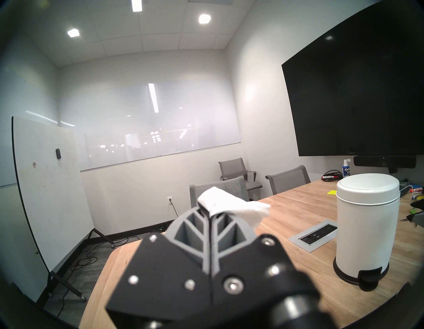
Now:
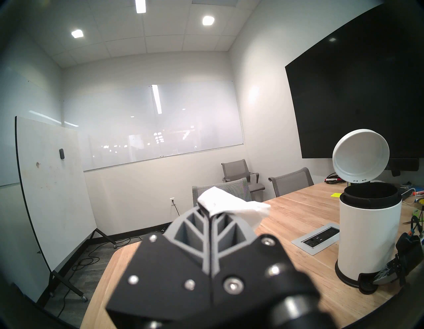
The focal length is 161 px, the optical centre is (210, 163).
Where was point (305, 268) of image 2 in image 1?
[303, 266]
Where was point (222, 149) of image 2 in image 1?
[219, 147]
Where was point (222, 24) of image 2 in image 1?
[218, 22]
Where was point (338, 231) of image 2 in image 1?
[335, 228]
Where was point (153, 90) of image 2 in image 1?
[150, 88]
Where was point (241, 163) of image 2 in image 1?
[239, 161]
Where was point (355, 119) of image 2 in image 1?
[352, 117]
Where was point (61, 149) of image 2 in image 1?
[57, 149]
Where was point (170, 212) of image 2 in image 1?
[168, 211]
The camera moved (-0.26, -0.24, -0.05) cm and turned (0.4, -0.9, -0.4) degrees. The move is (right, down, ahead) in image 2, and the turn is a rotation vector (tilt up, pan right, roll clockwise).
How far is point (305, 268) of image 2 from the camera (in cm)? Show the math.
Match in image 1: (303, 266)
Lens distortion: too large to triangulate
Estimated depth ≈ 45.2 cm
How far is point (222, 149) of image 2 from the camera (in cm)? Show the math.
Match in image 1: (219, 147)
Lens distortion: small
Without the rotation = (219, 147) rotated by (-0.4, 0.9, 0.4) degrees = (222, 148)
Shift in y = 148 - 149 = -1 px, too small to triangulate
Estimated depth ≈ 288.7 cm
